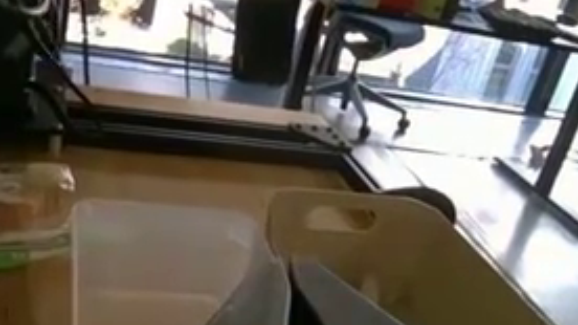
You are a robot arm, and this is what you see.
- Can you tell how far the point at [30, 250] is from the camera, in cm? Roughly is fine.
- Along the camera's viewing axis, the point at [30, 250] is 47 centimeters out.
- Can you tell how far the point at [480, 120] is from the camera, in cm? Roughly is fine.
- Along the camera's viewing axis, the point at [480, 120] is 415 centimeters out.
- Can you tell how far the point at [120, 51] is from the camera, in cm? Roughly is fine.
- Along the camera's viewing axis, the point at [120, 51] is 364 centimeters out.
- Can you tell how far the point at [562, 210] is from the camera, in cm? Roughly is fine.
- Along the camera's viewing axis, the point at [562, 210] is 322 centimeters out.
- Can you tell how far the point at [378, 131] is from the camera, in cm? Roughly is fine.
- Along the camera's viewing axis, the point at [378, 131] is 372 centimeters out.
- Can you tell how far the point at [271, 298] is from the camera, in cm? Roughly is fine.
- Along the camera's viewing axis, the point at [271, 298] is 9 centimeters out.
